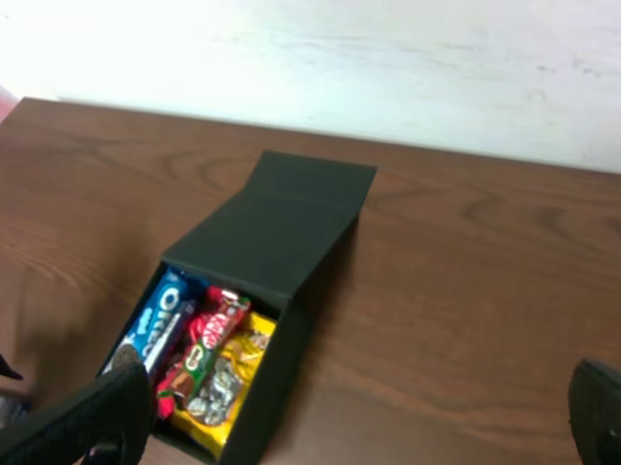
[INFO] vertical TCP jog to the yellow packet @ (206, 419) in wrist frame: Down by 30.2 centimeters.
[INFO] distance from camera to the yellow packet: 46.4 centimeters.
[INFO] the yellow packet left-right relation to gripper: Left.
